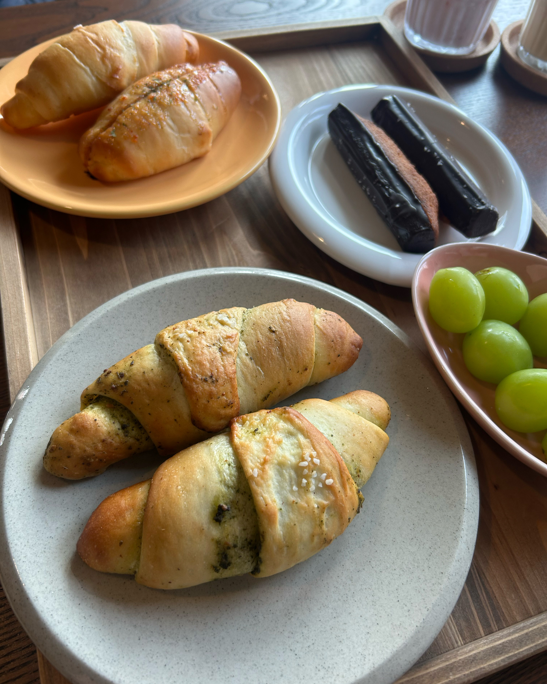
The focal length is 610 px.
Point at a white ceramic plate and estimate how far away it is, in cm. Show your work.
Location: (352, 209)
Endpoints: (270, 172), (528, 191)
Apparent size = sqrt((528 - 270)^2 + (191 - 172)^2) = 259 px
Actual size ≈ 16.4 cm
Depth = focal length * actual size / apparent size = 610 * 16.4 / 259 = 38.6 cm
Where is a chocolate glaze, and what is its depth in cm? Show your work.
Location: (380, 182)
Endpoints: (332, 109), (427, 250)
Apparent size = sqrt((427 - 332)^2 + (250 - 109)^2) = 170 px
Actual size ≈ 10.2 cm
Depth = focal length * actual size / apparent size = 610 * 10.2 / 170 = 36.6 cm
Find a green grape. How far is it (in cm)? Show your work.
Location: (496, 351)
Endpoints: (463, 348), (531, 355)
Apparent size = sqrt((531 - 463)^2 + (355 - 348)^2) = 68 px
Actual size ≈ 3.3 cm
Depth = focal length * actual size / apparent size = 610 * 3.3 / 68 = 29.6 cm
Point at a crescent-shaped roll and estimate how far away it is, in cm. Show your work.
Location: (200, 382)
Endpoints: (44, 455), (345, 321)
Apparent size = sqrt((345 - 44)^2 + (455 - 321)^2) = 329 px
Actual size ≈ 14.2 cm
Depth = focal length * actual size / apparent size = 610 * 14.2 / 329 = 26.3 cm
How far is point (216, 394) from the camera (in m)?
0.258
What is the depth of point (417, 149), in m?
0.385
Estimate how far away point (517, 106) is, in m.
0.469
